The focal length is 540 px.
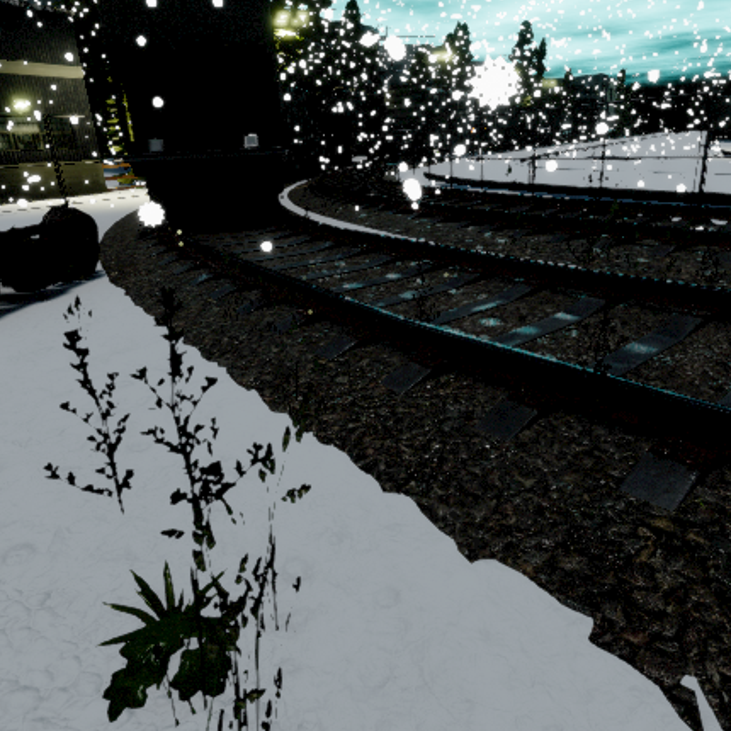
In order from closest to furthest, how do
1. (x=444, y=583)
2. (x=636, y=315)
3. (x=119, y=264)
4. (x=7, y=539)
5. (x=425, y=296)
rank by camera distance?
1. (x=444, y=583)
2. (x=7, y=539)
3. (x=636, y=315)
4. (x=425, y=296)
5. (x=119, y=264)

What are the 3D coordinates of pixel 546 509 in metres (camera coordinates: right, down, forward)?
(0.77, 0.60, 2.31)

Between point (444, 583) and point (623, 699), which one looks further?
point (444, 583)

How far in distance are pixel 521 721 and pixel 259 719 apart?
2.43 ft

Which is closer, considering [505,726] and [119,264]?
[505,726]

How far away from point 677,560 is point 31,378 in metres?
4.34

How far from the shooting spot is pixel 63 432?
3371 millimetres

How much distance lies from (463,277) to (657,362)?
2526 mm

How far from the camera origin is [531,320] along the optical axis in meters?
4.48

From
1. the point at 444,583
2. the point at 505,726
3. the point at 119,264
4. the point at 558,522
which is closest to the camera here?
the point at 505,726

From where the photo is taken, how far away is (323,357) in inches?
157

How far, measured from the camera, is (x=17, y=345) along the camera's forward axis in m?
5.00

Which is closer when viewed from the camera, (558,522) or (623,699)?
(623,699)

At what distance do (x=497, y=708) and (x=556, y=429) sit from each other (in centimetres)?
147

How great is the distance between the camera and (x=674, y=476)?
2.30 metres

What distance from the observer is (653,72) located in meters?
5.47

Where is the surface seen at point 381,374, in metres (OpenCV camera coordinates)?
(0.11, 0.05, 3.60)

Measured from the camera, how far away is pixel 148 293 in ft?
21.2

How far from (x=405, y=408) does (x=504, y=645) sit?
154 cm

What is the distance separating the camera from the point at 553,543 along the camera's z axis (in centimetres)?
216

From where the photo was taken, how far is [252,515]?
97.9 inches

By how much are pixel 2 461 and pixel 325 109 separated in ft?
117

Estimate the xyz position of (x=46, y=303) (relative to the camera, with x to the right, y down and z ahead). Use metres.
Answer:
(-3.71, -0.74, 6.42)
